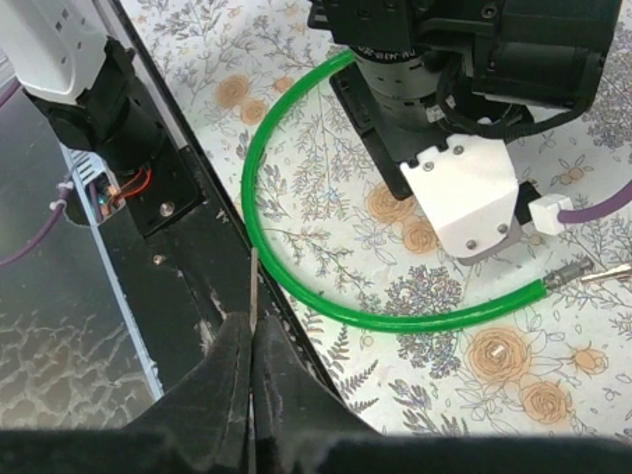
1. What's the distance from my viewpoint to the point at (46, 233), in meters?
0.609m.
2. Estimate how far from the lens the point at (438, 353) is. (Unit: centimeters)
43.5cm.
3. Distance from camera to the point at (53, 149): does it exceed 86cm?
No.
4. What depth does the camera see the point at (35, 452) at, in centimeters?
3.2cm.
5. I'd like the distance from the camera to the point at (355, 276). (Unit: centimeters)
48.0cm.
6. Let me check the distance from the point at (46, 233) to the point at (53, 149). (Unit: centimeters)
11.0cm.
